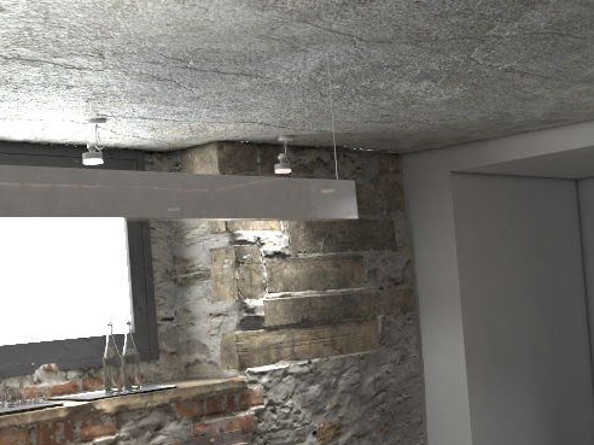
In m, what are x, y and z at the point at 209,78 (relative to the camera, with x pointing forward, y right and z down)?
(3.56, -0.29, -0.47)

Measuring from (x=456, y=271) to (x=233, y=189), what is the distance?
305 cm

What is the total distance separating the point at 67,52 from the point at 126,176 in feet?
2.29

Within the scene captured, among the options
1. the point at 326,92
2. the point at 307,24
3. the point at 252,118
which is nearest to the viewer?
the point at 307,24

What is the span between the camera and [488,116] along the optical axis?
4768mm

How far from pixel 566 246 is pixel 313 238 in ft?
6.57

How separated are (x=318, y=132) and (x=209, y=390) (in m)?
1.25

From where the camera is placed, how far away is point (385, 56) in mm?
3389

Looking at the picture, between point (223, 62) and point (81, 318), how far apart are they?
5.89 feet

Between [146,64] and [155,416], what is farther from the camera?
[155,416]

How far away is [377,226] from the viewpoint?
5621 millimetres

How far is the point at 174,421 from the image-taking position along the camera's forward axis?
4484mm

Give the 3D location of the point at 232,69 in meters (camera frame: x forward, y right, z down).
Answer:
(3.43, -0.20, -0.49)

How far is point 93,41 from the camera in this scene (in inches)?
117

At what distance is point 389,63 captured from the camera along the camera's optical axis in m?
3.51

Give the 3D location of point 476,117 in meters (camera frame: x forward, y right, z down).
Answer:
(4.77, 0.80, -0.47)

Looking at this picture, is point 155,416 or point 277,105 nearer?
point 277,105

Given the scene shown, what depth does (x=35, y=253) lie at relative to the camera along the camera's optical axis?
456cm

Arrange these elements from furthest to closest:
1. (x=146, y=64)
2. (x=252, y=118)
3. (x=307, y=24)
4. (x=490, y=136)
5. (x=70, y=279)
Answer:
1. (x=490, y=136)
2. (x=70, y=279)
3. (x=252, y=118)
4. (x=146, y=64)
5. (x=307, y=24)

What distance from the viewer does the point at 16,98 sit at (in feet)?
12.0

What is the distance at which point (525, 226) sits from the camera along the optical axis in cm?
617

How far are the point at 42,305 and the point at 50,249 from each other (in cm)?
25

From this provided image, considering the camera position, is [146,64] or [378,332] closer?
[146,64]
